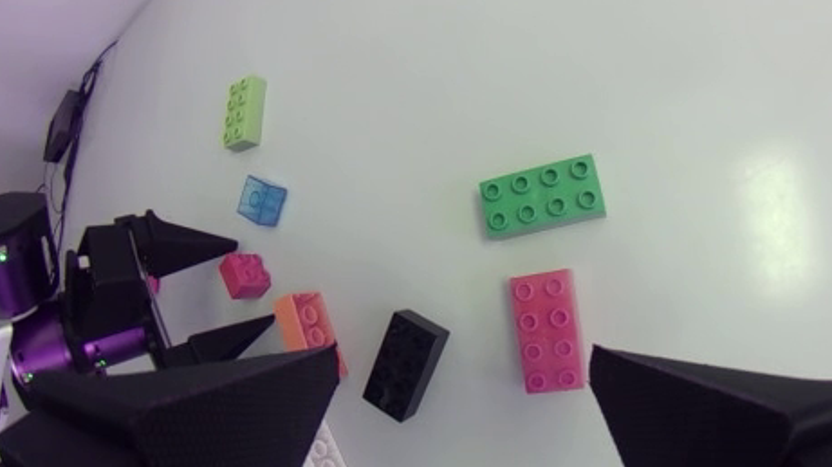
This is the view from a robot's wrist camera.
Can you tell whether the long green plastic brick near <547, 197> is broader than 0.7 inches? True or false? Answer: true
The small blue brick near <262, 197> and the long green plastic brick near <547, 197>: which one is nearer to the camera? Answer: the long green plastic brick
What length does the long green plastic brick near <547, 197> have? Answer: 2.5 inches
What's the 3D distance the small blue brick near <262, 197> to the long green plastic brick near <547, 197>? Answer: 8.3 inches
